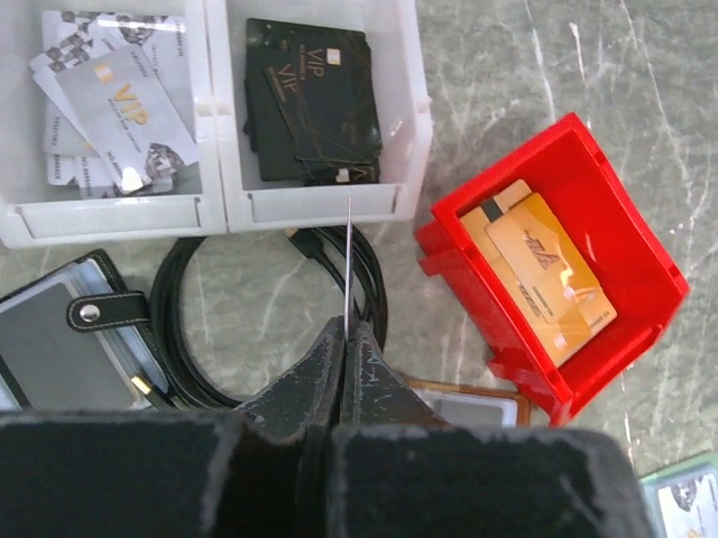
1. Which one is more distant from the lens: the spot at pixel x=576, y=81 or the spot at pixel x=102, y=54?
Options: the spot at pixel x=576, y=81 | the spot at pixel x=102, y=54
the spot at pixel x=576, y=81
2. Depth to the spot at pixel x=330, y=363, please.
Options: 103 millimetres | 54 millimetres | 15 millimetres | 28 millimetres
103 millimetres
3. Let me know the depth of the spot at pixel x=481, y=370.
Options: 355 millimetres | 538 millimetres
355 millimetres
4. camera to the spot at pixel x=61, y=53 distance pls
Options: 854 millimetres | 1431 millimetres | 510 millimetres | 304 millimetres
304 millimetres
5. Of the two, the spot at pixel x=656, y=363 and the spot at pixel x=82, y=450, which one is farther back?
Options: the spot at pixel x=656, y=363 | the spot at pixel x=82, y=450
the spot at pixel x=656, y=363
